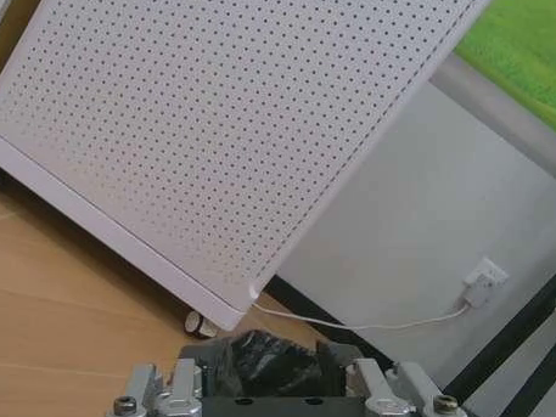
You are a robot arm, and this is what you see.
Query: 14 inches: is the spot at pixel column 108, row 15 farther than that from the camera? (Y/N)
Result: Y
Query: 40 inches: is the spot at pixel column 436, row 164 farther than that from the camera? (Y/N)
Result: Y
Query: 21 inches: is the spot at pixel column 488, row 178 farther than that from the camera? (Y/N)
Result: Y
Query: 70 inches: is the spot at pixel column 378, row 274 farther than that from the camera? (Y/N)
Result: N
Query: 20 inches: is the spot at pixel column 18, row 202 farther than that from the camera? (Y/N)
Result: Y
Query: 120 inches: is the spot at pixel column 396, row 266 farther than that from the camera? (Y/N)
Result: N
